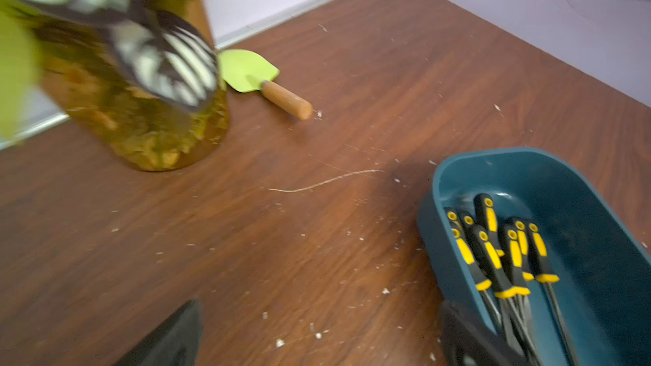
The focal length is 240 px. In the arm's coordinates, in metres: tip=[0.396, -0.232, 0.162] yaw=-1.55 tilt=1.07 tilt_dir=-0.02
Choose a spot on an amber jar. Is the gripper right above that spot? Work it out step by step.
Amber jar: at (158, 137)
Going straight down, the gripper lands at: (305, 328)
Offset right in the picture ≈ -0.153 m
Offset up in the picture ≈ 0.148 m
Picture right, in the arm's axes = (cos(yaw), sin(yaw)) = (cos(-1.55), sin(-1.55)) = (0.021, -1.000)
Picture up, in the arm's axes = (-sin(yaw), cos(yaw)) = (1.000, 0.021)
Move = offset right × picture right + offset up × picture up = -0.153 × (0.021, -1.000) + 0.148 × (1.000, 0.021) = (0.145, 0.156) m
New position = tip + move = (0.396, -0.232) + (0.145, 0.156) = (0.541, -0.076) m
Length of the move = √(0.145² + 0.156²) = 0.213 m
Lined up (within 0.02 m)? 0.213 ≥ 0.02, so no
